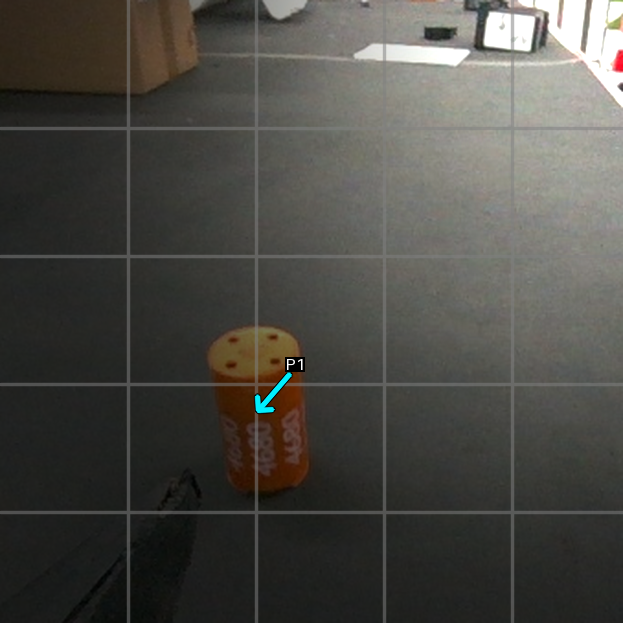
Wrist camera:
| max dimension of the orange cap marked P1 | 8.8 centimeters |
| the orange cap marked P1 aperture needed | 4.2 centimeters |
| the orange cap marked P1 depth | 36.3 centimeters |
